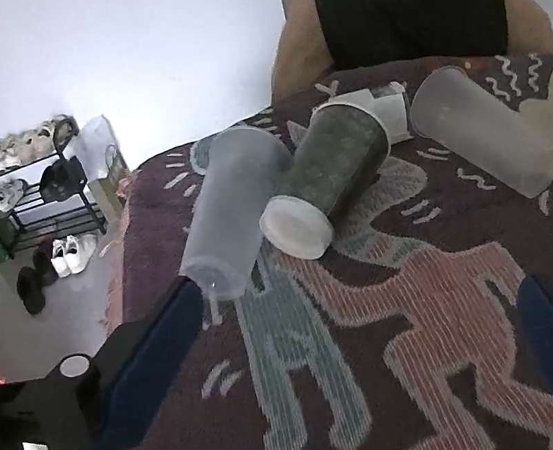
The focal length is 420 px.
Q1. From this vantage point, how far off is the patterned blanket at column 427, row 328, in metres? A rough figure will do.
A1. 0.28 metres

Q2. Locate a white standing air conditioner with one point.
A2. white standing air conditioner not found

Q3. Compute the depth of the dark cover at column 414, row 12 in camera coordinates. (Unit: metres) A rough figure will do.
A3. 0.57 metres

Q4. Give a pixel on a dark green cup, and its distance along the optical axis in metres.
A4. column 338, row 170, 0.35 metres

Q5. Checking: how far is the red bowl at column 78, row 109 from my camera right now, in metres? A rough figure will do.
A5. no red bowl in this image

